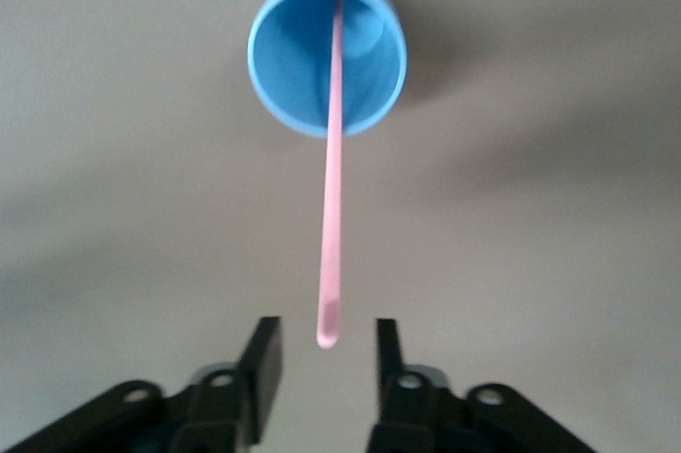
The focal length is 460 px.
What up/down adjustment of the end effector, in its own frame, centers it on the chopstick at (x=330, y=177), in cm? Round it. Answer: 6 cm up
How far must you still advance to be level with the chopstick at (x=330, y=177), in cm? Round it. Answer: approximately 5 cm
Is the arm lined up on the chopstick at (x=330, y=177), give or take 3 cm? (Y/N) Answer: N
